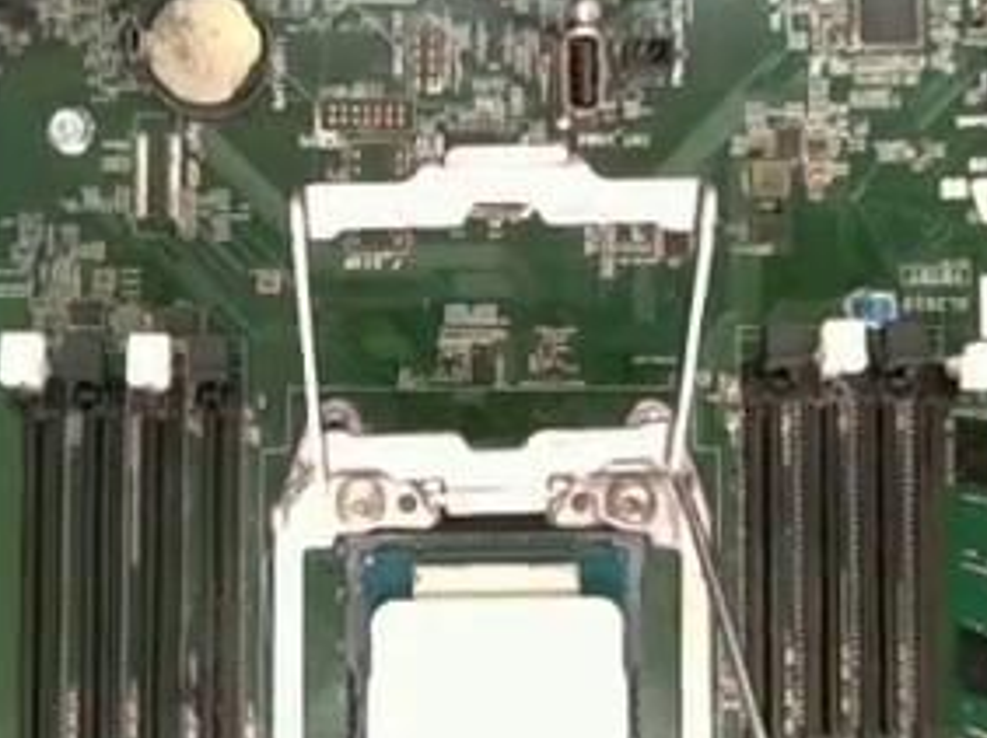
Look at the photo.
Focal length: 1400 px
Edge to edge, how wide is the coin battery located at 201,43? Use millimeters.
22
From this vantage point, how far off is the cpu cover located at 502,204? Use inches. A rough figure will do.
10
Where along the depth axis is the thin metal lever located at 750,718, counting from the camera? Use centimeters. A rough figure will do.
24
